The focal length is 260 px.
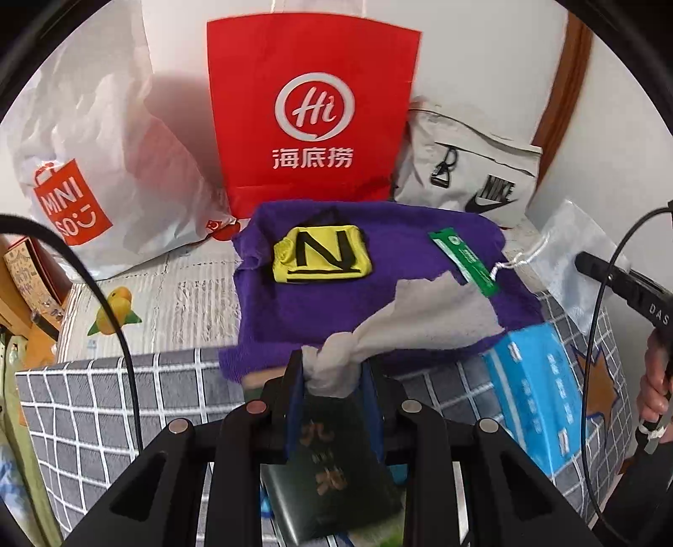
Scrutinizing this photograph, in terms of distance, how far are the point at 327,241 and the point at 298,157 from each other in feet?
0.36

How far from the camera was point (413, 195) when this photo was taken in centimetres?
35.4

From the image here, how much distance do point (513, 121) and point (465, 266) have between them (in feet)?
1.51

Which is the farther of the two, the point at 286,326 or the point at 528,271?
the point at 528,271

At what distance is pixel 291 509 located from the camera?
0.11m

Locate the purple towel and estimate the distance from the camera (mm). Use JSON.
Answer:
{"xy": [294, 303], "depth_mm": 259}

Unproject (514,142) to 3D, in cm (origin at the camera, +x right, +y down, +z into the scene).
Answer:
(32.8, -27.0, 32.0)

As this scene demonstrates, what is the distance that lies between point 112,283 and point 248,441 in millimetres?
326

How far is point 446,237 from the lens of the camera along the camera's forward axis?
13.78 inches

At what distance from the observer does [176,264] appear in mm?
279

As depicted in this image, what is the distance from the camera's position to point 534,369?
0.18 metres

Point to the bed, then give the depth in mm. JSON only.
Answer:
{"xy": [168, 294], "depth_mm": 253}

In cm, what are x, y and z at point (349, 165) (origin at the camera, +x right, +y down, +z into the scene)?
(2.2, -15.8, 29.6)

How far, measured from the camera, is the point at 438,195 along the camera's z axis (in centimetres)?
33.7

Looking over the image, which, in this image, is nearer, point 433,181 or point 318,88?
point 318,88

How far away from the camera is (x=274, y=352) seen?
0.18m

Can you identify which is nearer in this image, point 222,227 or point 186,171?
point 186,171

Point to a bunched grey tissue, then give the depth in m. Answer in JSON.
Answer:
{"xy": [425, 311], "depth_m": 0.101}

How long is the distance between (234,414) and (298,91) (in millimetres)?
284

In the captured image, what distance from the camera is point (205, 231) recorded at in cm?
30.0
